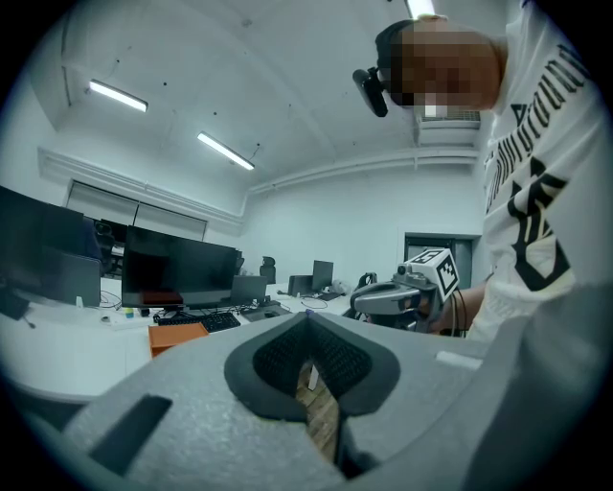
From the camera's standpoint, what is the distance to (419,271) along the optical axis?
0.210 meters

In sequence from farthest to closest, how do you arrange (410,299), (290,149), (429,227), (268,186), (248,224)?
(248,224), (268,186), (290,149), (429,227), (410,299)

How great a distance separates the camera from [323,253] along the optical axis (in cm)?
267.1

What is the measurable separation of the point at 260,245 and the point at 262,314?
111.30 inches

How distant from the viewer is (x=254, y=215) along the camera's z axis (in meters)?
4.014

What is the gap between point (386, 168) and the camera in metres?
2.312

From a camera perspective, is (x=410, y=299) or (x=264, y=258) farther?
(x=264, y=258)

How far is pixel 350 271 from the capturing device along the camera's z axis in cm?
234.1

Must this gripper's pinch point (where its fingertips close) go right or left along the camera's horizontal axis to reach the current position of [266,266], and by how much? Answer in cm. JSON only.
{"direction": "left", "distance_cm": 70.1}

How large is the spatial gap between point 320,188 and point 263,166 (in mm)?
1715

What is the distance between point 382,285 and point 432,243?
8.230 feet

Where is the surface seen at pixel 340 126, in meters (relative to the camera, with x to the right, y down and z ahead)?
(0.580, -2.048, 2.077)

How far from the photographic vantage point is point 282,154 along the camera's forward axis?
301.4cm

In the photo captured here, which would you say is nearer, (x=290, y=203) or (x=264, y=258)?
(x=264, y=258)

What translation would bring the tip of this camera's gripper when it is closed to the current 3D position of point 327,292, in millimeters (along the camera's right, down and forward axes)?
(300, 692, 2047)

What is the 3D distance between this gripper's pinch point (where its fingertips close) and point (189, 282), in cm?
85.1

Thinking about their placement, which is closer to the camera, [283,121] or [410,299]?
[410,299]

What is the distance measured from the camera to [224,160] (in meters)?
3.199

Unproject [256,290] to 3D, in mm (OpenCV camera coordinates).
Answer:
(-447, 408, 1202)

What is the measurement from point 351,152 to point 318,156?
0.743 metres

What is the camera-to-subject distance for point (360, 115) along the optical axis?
70.62 inches

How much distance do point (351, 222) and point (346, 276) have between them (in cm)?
94.4

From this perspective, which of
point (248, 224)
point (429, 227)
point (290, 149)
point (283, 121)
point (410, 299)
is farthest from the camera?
point (248, 224)

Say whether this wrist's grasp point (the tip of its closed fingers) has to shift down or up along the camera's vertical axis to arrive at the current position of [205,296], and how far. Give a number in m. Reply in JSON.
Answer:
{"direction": "down", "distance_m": 0.259}

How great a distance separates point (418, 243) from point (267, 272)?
8.527ft

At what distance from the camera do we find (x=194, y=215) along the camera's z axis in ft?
10.647

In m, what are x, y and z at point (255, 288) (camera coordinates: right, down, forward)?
(-0.454, 0.389, 1.198)
